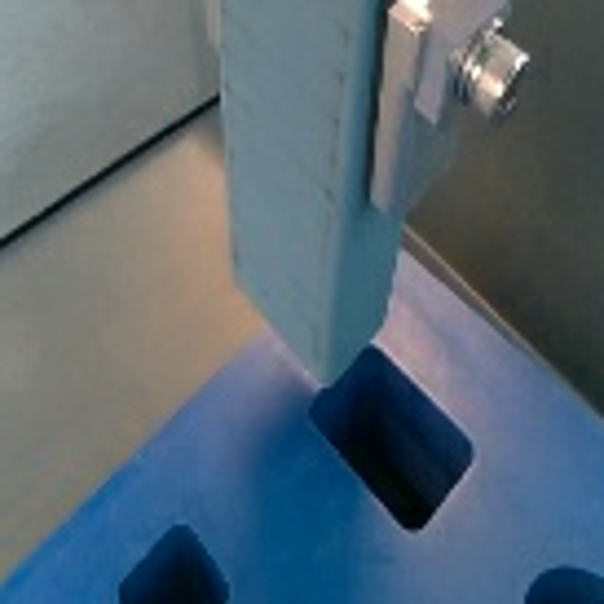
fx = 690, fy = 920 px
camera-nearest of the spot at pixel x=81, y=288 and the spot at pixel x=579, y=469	spot at pixel x=579, y=469
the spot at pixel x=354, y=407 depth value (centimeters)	23.1
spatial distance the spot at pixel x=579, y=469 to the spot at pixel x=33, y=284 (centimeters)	23.1
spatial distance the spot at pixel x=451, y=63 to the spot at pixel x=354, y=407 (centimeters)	13.8
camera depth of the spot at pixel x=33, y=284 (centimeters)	30.7
